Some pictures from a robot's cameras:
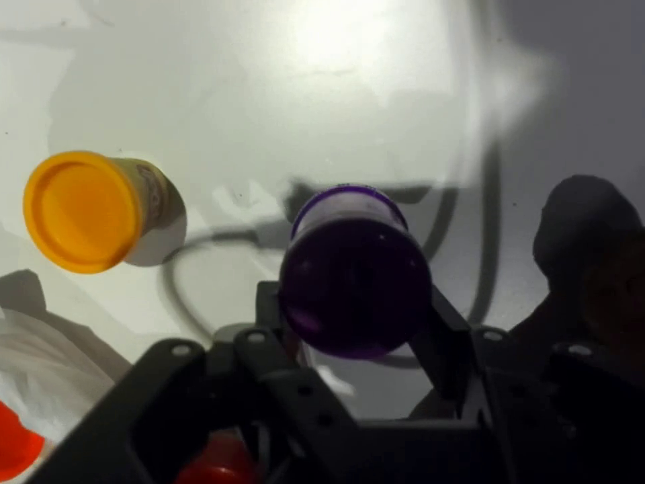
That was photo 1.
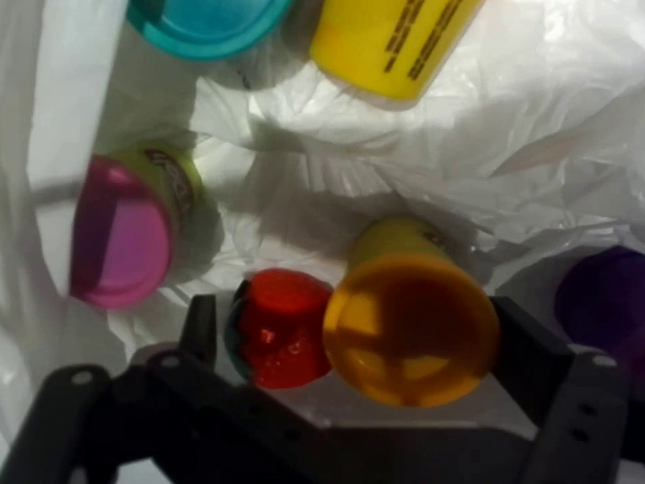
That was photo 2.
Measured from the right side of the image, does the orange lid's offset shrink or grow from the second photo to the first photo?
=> grow
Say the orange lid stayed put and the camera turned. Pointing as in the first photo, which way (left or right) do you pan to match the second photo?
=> left
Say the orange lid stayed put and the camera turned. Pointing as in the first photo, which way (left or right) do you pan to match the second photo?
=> left
